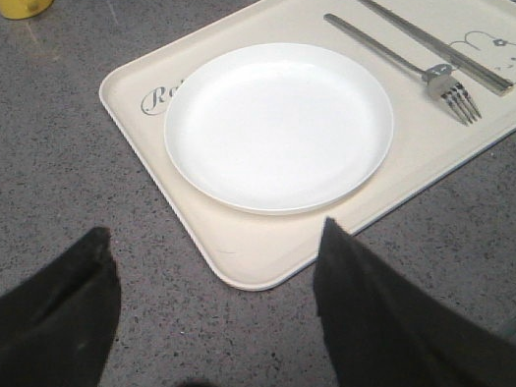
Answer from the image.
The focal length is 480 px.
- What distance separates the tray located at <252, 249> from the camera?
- 13.4in
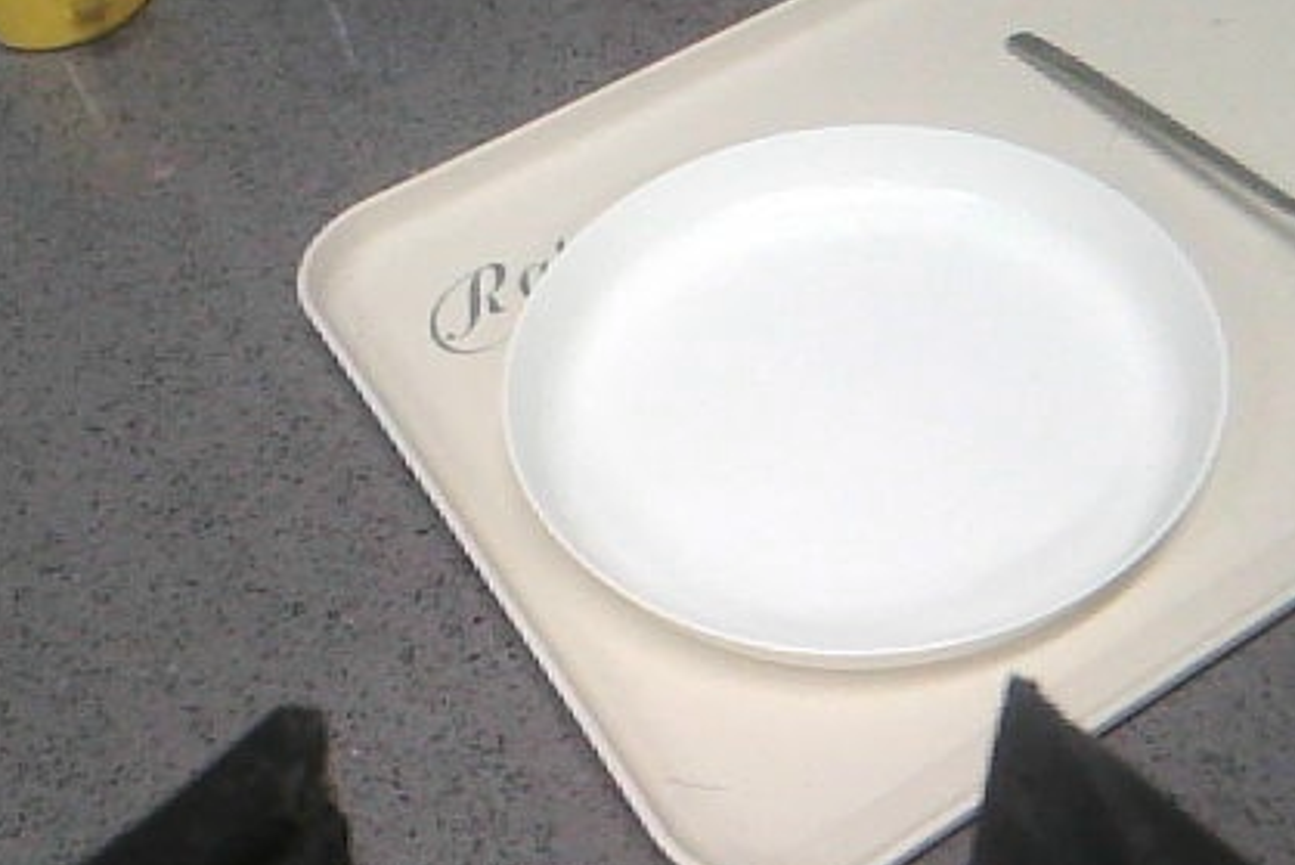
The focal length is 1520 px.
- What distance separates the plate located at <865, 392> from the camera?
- 16.0in
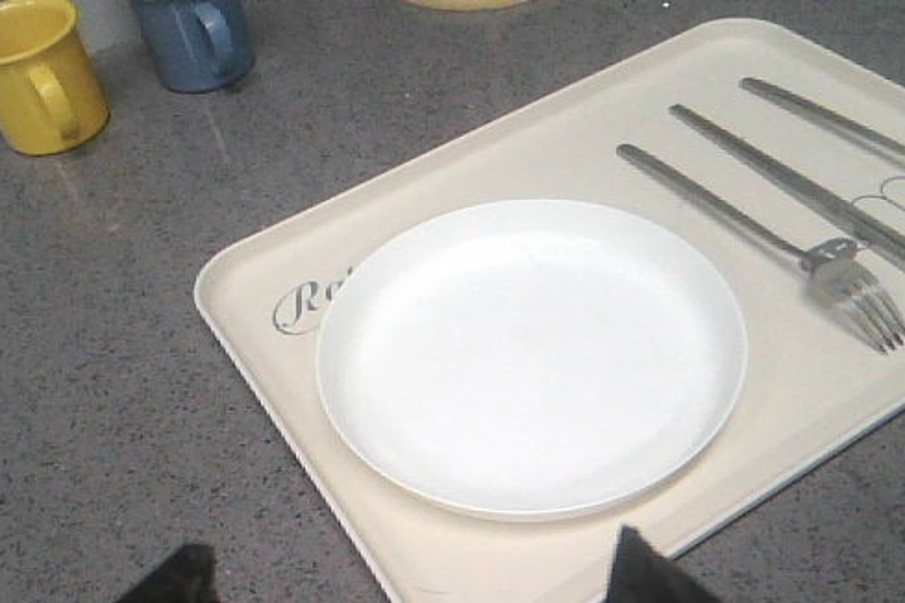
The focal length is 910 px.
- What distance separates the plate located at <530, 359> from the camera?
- 16.0in
